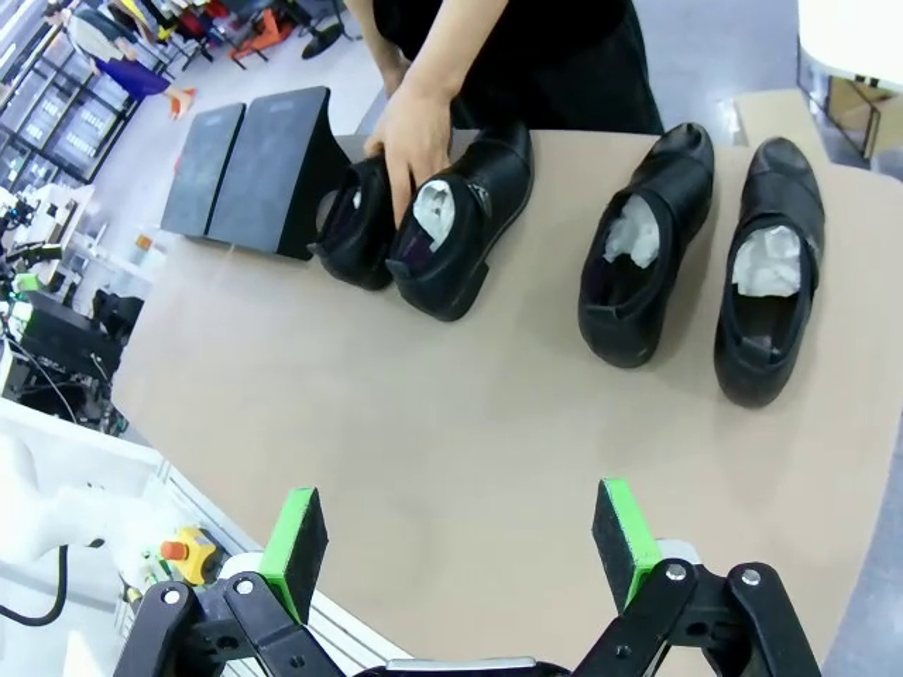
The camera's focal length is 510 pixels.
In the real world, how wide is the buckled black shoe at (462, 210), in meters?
0.097
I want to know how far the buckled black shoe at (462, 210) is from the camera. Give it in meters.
0.489
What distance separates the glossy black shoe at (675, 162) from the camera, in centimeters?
42.8
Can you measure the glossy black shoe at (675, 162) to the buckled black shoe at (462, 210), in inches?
8.4
